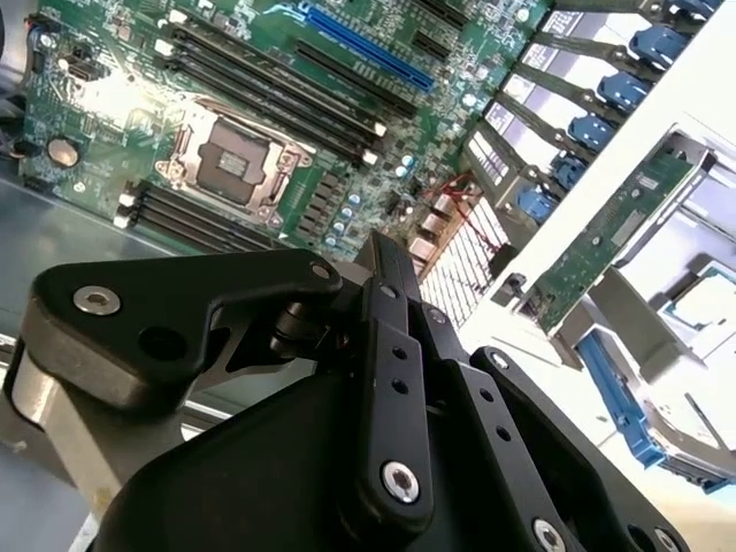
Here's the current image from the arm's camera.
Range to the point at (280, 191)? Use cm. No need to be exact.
approx. 35 cm
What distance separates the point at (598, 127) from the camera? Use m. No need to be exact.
approx. 0.20 m
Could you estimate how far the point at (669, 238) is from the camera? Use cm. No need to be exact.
approx. 39 cm
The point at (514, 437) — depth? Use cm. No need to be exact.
approx. 8 cm
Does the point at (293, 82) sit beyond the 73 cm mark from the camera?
no
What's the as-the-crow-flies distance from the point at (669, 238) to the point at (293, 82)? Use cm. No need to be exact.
approx. 33 cm
